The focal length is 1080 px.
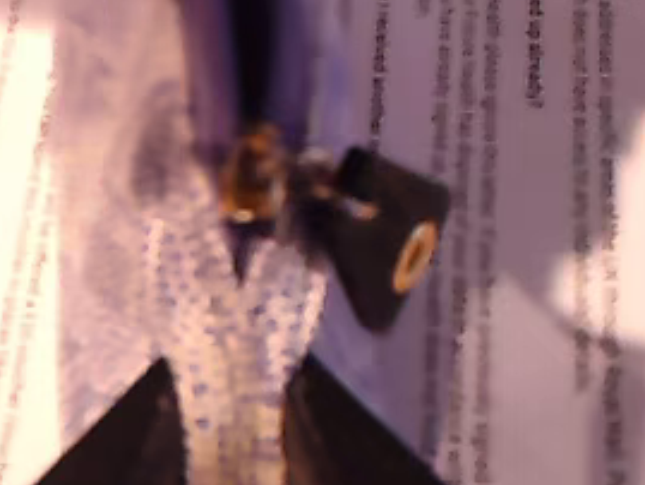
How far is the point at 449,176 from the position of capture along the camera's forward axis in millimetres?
212

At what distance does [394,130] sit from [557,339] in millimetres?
50

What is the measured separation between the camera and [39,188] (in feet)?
0.735

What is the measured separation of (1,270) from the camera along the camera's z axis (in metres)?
0.220

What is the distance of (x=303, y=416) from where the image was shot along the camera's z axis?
0.114m

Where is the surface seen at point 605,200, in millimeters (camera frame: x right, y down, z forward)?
(52, -8, 207)

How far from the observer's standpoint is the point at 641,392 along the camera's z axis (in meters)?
0.197

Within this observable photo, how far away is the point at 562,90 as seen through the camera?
0.214 meters

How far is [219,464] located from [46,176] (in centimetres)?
12.2

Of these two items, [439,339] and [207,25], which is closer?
[207,25]

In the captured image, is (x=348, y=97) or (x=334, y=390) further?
(x=348, y=97)

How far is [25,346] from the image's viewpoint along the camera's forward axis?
0.214 meters

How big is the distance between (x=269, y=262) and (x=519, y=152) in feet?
0.333

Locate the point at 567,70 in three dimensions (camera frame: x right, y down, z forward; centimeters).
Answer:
(4.7, -3.3, 21.6)

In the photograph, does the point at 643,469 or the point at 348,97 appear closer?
the point at 643,469

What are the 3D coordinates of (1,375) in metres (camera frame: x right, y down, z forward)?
(-0.064, 0.027, 0.213)

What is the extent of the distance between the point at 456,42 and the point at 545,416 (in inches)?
2.94

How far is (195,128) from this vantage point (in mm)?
129

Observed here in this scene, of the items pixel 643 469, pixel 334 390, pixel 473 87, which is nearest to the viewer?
pixel 334 390

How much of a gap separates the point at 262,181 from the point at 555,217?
0.332ft

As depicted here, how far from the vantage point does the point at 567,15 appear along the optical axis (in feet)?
0.719

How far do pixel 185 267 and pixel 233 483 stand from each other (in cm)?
2.4

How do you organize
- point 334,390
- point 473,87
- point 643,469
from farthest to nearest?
1. point 473,87
2. point 643,469
3. point 334,390
